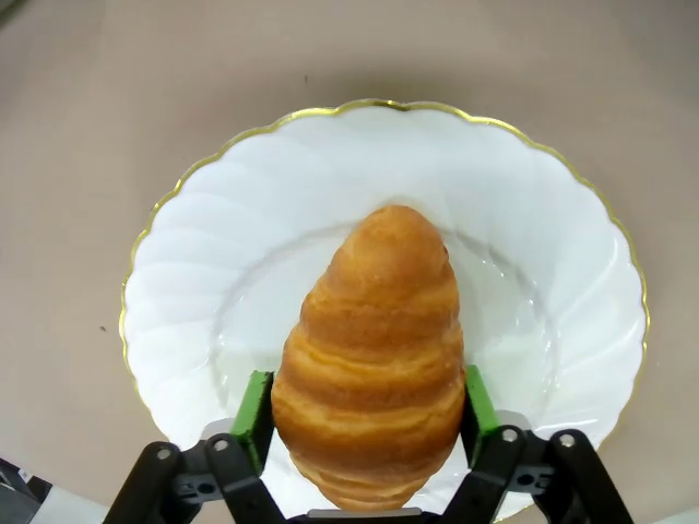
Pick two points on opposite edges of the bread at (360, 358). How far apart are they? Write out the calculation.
Real size ≈ 5.7 cm
Edges: (282, 358), (463, 358)
Size in pixels = 463 - 282 = 181 px
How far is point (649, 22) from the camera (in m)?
0.092
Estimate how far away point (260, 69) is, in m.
0.117
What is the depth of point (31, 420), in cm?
22.0
